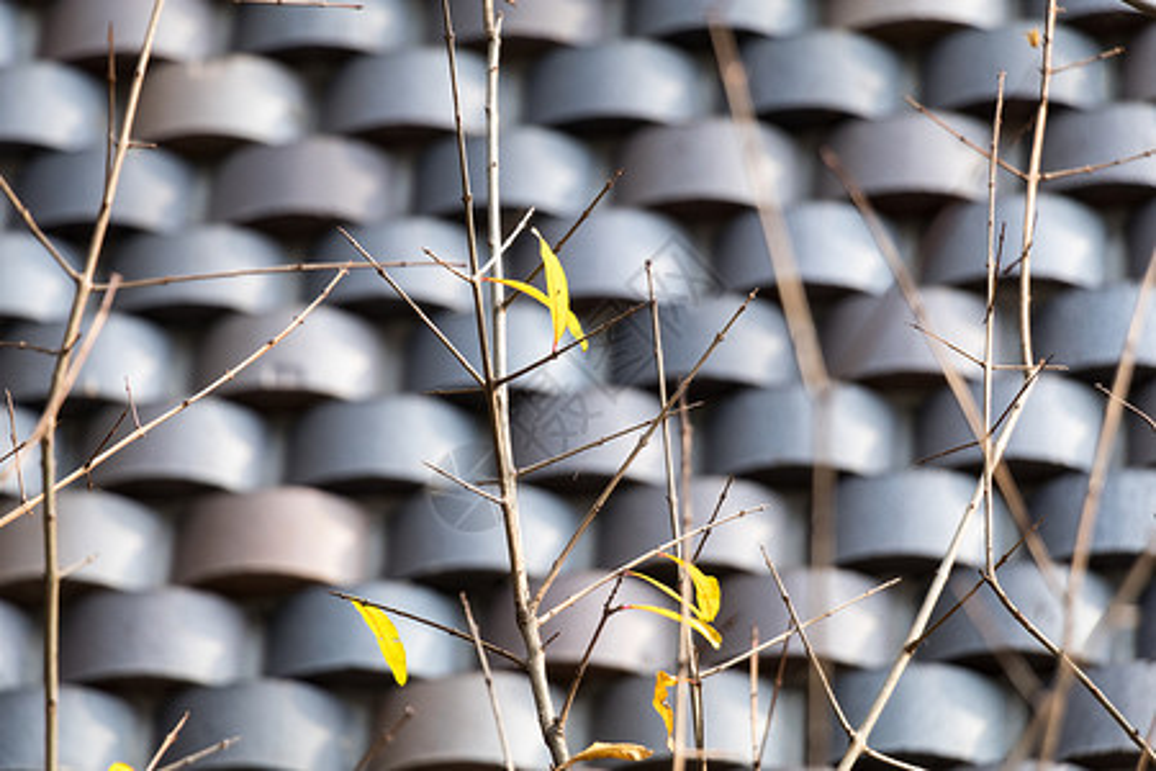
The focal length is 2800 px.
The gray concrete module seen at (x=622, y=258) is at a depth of 8.5 ft.
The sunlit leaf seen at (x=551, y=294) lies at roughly 4.9 ft from the camera.
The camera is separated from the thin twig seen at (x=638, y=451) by 4.7 ft.
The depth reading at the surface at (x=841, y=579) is 7.9 ft.
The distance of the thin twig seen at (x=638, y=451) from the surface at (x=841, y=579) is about 3.4 ft.
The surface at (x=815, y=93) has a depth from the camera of 8.7 ft.
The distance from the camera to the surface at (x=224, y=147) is 9.1 ft.
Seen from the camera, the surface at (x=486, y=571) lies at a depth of 8.1 ft.
